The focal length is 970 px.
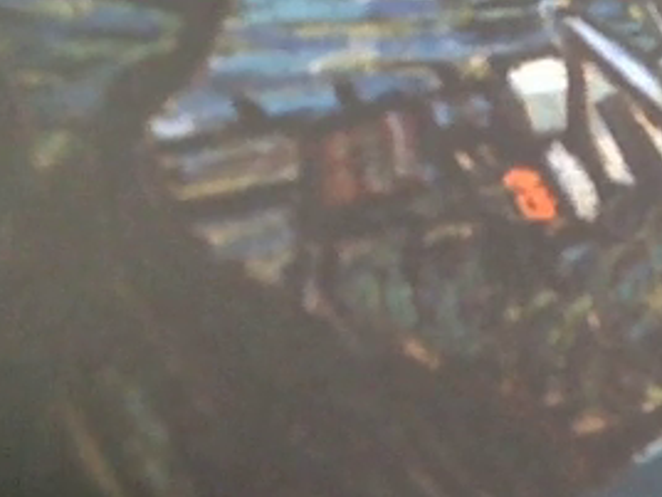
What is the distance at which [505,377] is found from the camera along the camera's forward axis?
62 millimetres

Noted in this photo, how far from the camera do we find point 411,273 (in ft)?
0.21

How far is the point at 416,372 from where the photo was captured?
62 millimetres

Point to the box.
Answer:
(510, 97)

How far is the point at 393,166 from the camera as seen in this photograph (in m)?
0.07

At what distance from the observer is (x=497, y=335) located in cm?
6.3

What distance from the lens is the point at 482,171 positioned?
67 millimetres
